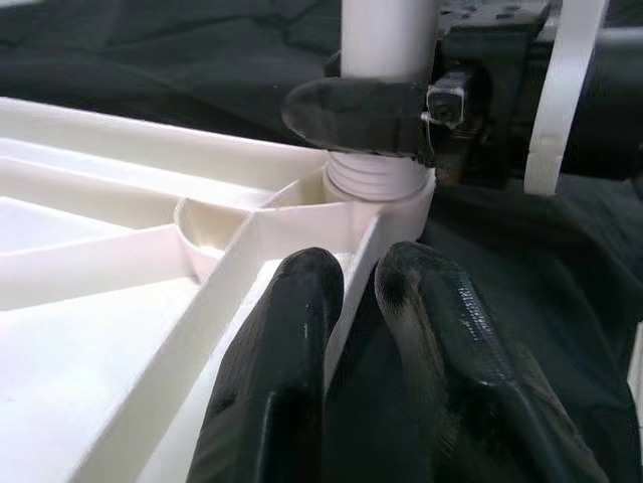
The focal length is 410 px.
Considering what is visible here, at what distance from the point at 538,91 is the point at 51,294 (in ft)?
0.637

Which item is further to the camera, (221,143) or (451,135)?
(221,143)

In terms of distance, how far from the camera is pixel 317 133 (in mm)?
146

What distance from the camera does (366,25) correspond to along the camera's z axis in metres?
0.129

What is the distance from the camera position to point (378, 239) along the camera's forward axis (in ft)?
0.554

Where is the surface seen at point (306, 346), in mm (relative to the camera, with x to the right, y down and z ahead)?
(-3, 16, 63)

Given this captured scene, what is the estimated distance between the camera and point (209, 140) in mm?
195

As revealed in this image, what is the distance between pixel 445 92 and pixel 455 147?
0.020 m

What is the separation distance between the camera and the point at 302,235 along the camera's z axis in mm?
172

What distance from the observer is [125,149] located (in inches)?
8.33

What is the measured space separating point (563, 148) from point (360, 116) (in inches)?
2.41

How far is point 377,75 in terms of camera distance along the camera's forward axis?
0.445ft

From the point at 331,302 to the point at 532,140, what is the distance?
8.2cm

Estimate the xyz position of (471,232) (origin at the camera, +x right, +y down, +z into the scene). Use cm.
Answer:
(7.6, -0.4, 21.1)

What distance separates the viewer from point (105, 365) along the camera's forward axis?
147 millimetres

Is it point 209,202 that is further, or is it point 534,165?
point 209,202

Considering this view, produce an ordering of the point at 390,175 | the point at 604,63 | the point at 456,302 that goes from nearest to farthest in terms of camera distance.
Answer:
1. the point at 456,302
2. the point at 604,63
3. the point at 390,175

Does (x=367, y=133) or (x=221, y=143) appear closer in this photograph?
(x=367, y=133)

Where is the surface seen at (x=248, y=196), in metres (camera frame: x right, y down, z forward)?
(-0.036, -0.021, 0.195)

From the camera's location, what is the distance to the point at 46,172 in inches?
8.14

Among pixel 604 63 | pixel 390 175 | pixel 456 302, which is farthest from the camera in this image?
pixel 390 175

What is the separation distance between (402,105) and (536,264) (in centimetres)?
12.1

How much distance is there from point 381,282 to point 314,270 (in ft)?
0.068
